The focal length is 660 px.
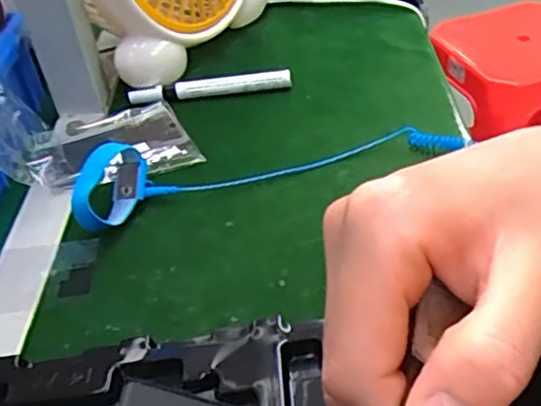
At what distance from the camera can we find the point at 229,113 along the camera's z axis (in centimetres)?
56.9

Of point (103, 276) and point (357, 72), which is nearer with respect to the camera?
point (103, 276)

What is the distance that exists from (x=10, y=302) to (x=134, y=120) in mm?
198

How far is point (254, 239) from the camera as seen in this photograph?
1.440 feet

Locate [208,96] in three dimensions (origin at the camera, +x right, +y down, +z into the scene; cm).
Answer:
(-5.5, -9.4, 58.2)

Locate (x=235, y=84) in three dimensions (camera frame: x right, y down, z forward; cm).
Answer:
(-3.1, -10.4, 57.6)

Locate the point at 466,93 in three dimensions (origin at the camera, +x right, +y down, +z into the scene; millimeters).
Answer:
(341, -190, 1133)

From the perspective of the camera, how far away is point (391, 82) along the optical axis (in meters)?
0.552

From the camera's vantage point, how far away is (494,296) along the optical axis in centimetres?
15.8

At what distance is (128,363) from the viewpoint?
27.3cm

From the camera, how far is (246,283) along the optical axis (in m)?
0.406

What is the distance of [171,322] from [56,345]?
0.222 feet

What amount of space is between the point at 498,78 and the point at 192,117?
747 mm

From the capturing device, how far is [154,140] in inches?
20.58

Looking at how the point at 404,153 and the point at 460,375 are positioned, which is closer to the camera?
the point at 460,375

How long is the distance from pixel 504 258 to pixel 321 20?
1.800 feet

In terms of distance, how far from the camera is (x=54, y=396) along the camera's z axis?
265 mm

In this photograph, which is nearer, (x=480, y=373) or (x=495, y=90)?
(x=480, y=373)

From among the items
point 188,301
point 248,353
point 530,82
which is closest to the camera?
point 248,353

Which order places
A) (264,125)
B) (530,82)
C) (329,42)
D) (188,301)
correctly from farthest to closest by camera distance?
(530,82)
(329,42)
(264,125)
(188,301)

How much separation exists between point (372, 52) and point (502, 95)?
1.986 ft

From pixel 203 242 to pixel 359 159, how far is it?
0.132 m

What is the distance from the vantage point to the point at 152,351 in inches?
10.91
